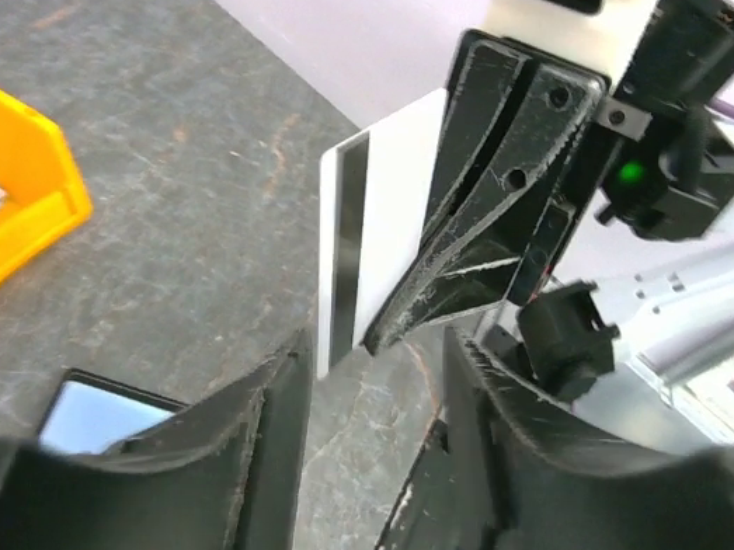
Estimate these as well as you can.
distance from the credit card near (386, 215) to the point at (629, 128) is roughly 10.6 cm
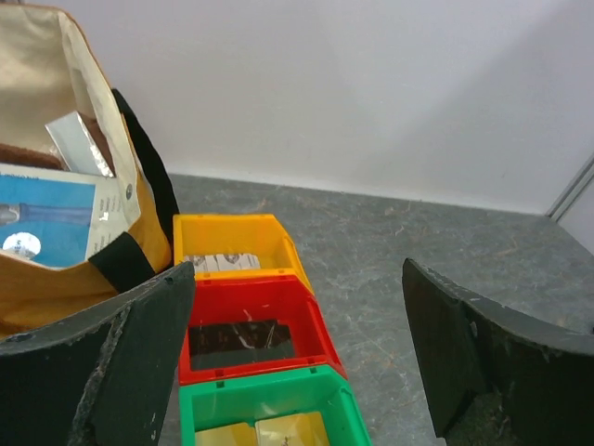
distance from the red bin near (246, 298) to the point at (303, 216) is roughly 28.0 cm
